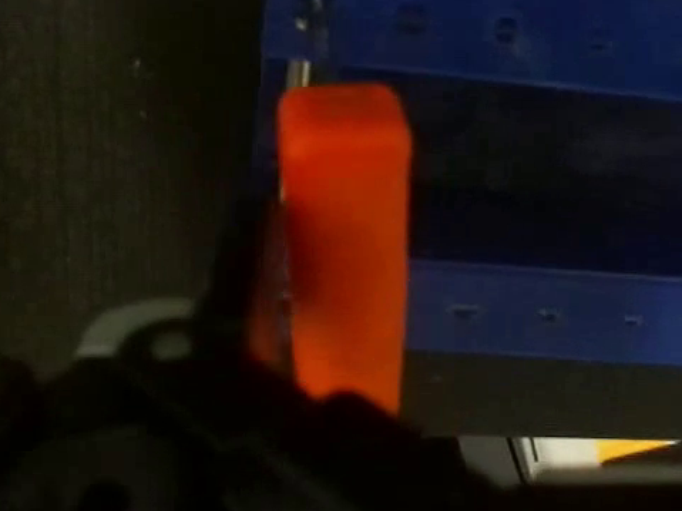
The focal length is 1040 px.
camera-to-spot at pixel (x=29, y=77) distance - 35cm.
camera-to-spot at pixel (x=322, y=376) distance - 18cm.
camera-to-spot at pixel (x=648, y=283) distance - 33cm.
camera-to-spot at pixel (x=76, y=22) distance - 34cm.
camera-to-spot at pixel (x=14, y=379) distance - 11cm.
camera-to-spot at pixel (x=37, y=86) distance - 35cm.
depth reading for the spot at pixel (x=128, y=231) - 37cm.
